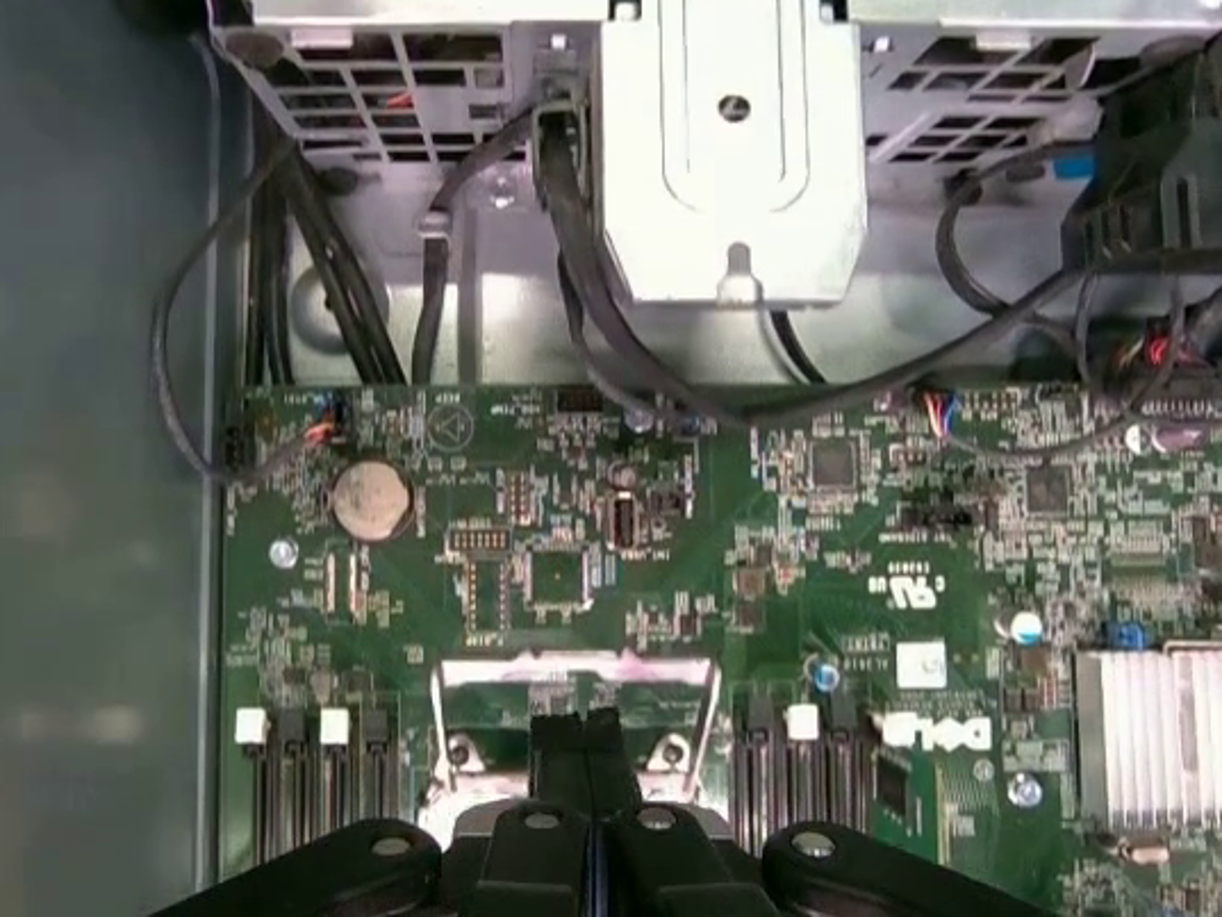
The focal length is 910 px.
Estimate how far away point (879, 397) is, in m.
0.243
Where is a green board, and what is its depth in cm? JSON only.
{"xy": [838, 567], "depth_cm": 24.0}
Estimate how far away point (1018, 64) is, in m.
0.188
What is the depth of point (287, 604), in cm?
23.8
